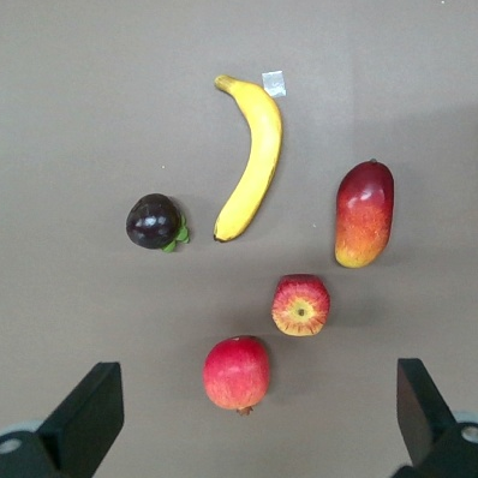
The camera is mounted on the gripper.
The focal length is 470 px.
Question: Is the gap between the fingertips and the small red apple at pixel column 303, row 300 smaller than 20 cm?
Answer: no

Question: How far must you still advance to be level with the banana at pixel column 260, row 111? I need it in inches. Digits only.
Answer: 14.1

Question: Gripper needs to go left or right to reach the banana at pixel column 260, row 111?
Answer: left

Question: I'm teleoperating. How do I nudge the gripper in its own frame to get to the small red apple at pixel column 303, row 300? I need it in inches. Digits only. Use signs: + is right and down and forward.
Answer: 0.9, 3.2, 13.1

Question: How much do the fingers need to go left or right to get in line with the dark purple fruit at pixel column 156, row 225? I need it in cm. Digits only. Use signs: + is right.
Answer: -13.8

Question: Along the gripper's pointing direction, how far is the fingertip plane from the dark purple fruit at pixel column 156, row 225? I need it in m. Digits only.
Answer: 0.344

